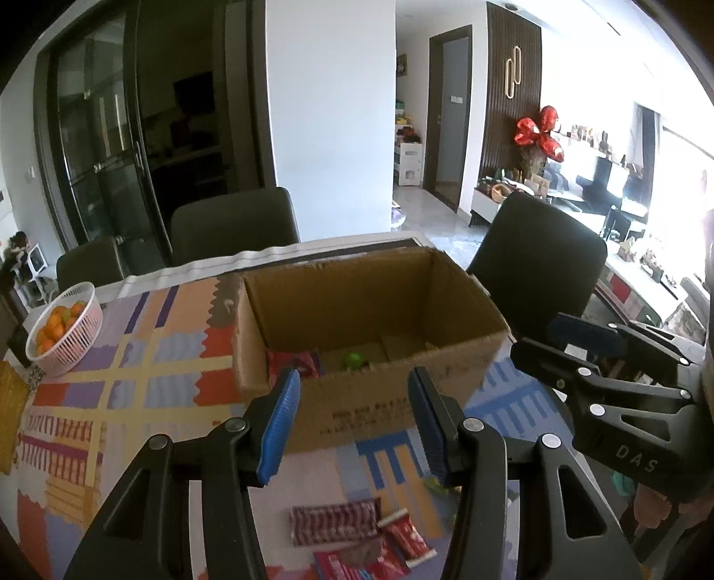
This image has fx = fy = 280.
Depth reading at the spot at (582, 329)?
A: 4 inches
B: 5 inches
B: 5 inches
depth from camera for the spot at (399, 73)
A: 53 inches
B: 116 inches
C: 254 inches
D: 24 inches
B: 116 inches
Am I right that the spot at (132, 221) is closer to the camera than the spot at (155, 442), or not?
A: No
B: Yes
A: No
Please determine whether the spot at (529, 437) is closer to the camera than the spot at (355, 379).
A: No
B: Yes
A: No
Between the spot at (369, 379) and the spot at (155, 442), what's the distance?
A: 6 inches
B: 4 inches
A: 6 inches
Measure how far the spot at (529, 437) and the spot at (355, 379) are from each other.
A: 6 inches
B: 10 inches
B: 10 inches
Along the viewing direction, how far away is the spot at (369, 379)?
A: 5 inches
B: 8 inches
B: 8 inches
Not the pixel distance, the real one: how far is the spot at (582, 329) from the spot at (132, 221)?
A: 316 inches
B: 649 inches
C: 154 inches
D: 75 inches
D: 75 inches
